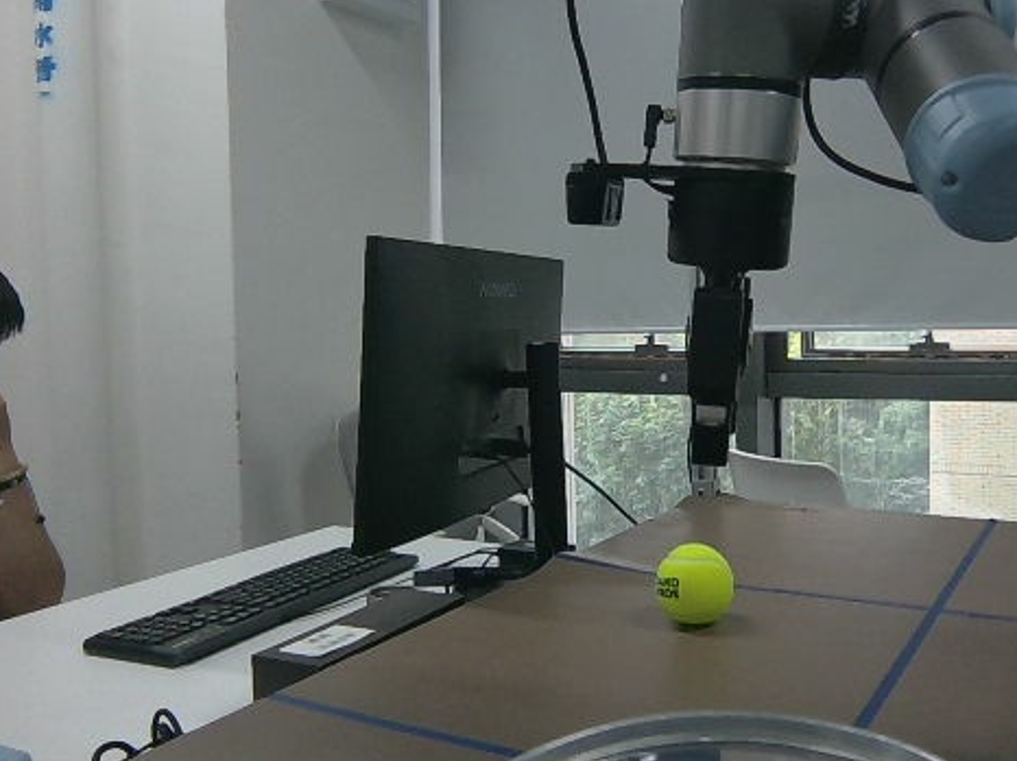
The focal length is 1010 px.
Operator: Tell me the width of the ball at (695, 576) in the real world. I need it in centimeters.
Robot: Best guess: 6.6 centimeters.
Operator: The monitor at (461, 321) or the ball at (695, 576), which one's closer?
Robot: The ball is closest.
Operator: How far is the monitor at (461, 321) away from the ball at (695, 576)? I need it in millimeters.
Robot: The distance is about 447 millimeters.
